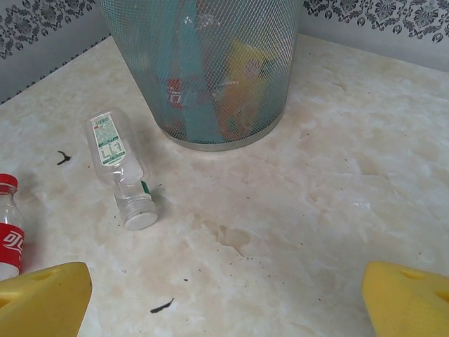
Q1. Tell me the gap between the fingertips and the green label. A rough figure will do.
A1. Distance is 0.30 m.

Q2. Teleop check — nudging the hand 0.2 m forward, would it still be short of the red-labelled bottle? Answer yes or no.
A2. No

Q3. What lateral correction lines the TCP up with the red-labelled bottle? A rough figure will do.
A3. Approximately 0.24 m left.

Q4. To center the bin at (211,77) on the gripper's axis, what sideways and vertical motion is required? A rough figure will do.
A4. Shift it 0.01 m left and 0.04 m up.

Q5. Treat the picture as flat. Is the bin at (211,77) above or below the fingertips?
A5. The bin at (211,77) appears above the fingertips in the picture.

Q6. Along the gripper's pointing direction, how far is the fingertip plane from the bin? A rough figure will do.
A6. About 0.23 m, forward only.

